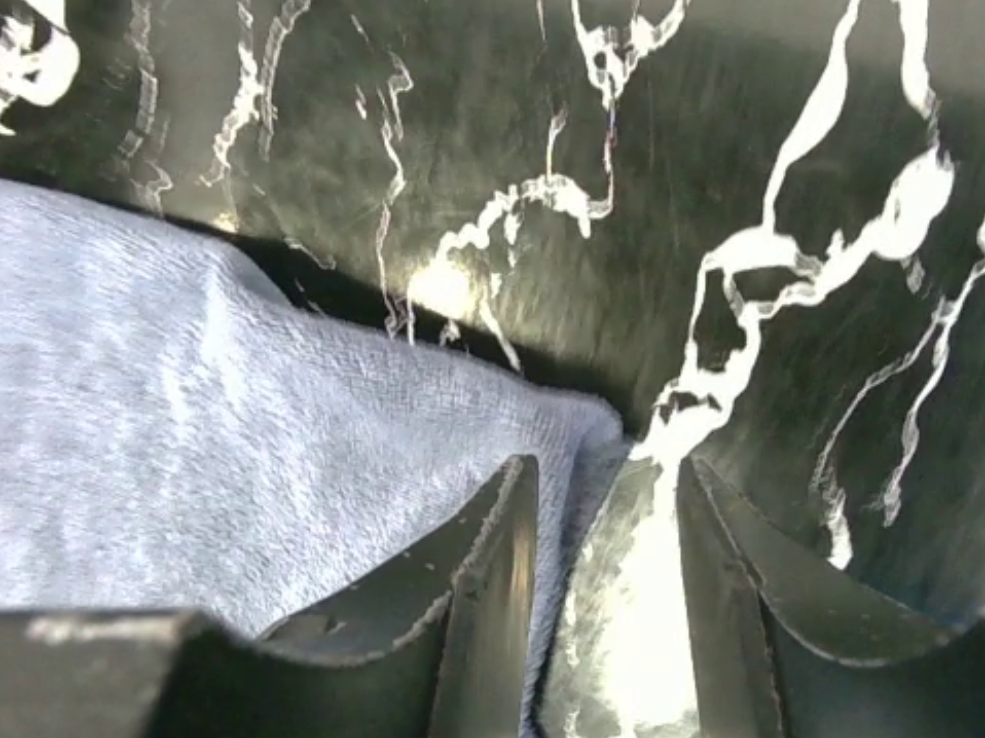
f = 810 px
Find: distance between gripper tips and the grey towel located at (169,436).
approx. 13.7 cm
